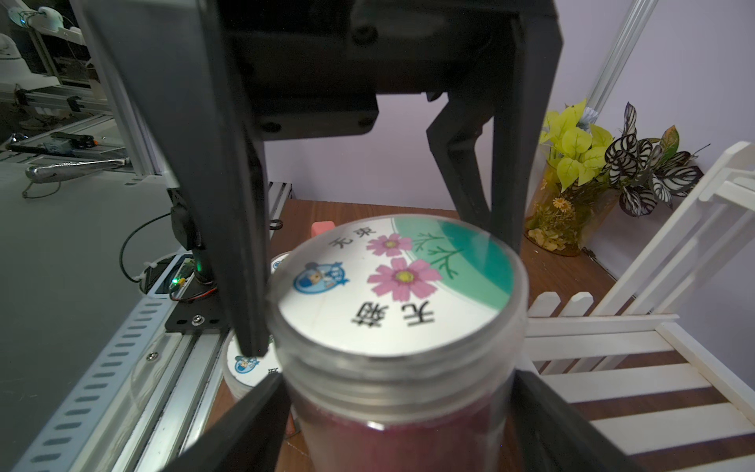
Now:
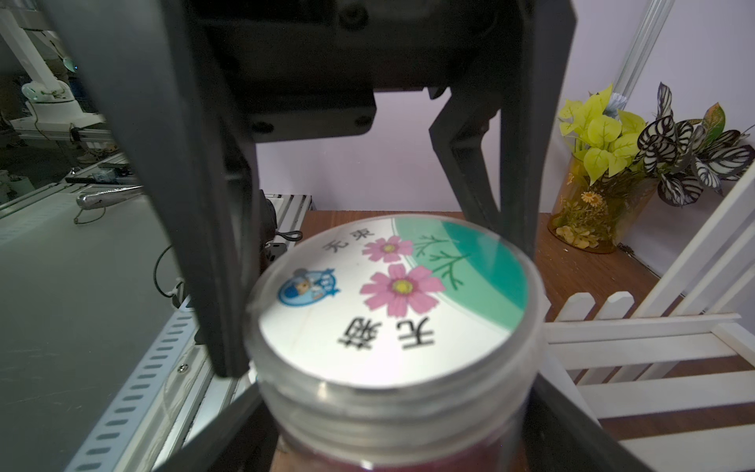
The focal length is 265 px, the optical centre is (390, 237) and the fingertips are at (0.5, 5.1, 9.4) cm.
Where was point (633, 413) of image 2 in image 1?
[586, 399]
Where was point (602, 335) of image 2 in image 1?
[564, 331]
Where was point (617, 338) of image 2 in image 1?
[577, 334]
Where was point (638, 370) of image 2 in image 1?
[593, 362]
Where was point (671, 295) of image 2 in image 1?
[624, 297]
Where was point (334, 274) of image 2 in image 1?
[342, 267]
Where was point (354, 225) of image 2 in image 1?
[357, 224]
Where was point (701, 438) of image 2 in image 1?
[640, 420]
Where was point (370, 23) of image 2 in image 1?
[379, 39]
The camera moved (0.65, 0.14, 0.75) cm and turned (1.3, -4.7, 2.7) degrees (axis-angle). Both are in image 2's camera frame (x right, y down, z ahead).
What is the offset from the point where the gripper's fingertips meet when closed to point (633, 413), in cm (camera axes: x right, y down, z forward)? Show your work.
Same point in image 1: (586, 399)
Lens distortion: small
Corrected for the turn = (586, 399) rotated by (-1.3, 4.7, -2.7) degrees = (634, 408)
Disparity in y = 408 - 413 = -5 px, too small to triangulate
Depth ≈ 17.5 cm
Right of the camera ≈ 16.1 cm
Down from the camera ≈ 10.9 cm
From the fingertips = (right, down, depth) - fingertips = (16.1, 10.9, 17.5) - (0.5, 5.1, 9.4) = (15.6, 5.8, 8.1) cm
Between the fingers? no
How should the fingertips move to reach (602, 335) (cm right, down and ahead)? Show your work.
Same point in image 1: (564, 331)
Lens distortion: small
Corrected for the turn = (564, 331) rotated by (-1.3, 4.7, -2.7) degrees = (603, 334)
Disparity in x = 603 - 602 = 1 px, too small to triangulate
Depth ≈ 21.1 cm
Right of the camera ≈ 16.8 cm
Down from the camera ≈ 7.3 cm
From the fingertips = (right, down, depth) - fingertips = (16.8, 7.3, 21.1) - (0.5, 5.1, 9.4) = (16.3, 2.2, 11.7) cm
Between the fingers? no
